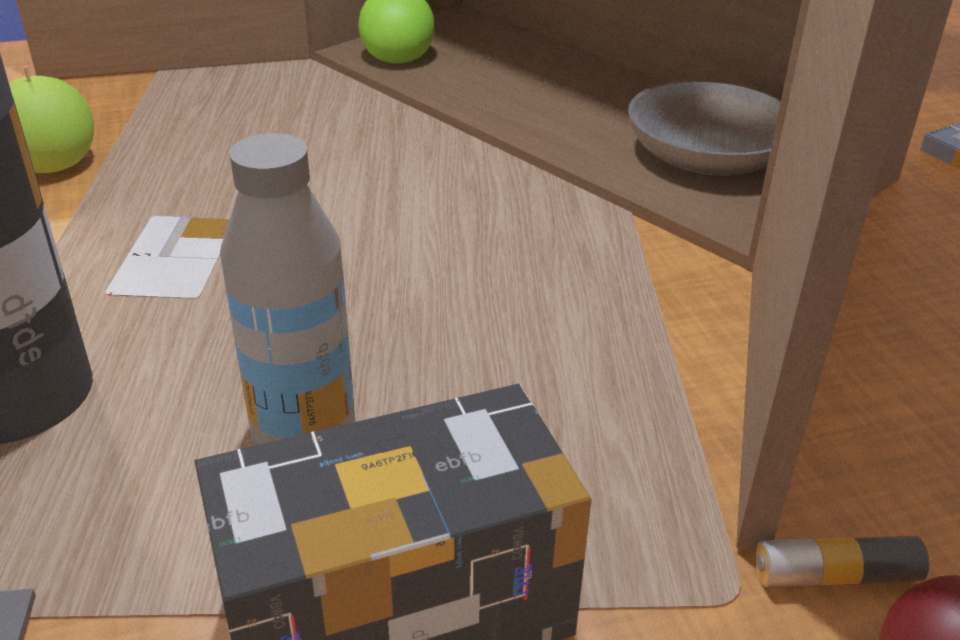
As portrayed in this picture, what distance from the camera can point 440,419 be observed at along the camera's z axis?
0.366m

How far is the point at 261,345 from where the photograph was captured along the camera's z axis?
416 millimetres

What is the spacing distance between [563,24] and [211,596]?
0.607 meters

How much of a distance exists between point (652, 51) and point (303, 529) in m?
0.580

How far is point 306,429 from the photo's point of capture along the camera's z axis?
1.459 ft

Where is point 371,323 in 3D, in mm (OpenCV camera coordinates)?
(-59, 2, 542)

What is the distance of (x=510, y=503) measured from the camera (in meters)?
0.334

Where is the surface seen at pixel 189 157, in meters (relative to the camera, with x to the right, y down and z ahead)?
(-0.204, -0.114, 0.694)

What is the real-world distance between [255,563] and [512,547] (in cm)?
8.5

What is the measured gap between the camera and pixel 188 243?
1.977 ft

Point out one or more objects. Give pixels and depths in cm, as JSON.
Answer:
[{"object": "bottle", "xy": [285, 294], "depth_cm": 40.0}, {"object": "bowl", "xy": [706, 125], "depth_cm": 71.4}]

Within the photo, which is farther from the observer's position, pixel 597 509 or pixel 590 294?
pixel 590 294

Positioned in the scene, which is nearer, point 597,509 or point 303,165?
point 303,165

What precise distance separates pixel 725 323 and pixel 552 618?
0.774 ft

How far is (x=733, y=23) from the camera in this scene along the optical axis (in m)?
0.726

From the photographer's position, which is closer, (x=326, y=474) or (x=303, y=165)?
(x=326, y=474)

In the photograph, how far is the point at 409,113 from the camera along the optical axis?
75.5 cm

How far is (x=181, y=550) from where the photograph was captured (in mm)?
414
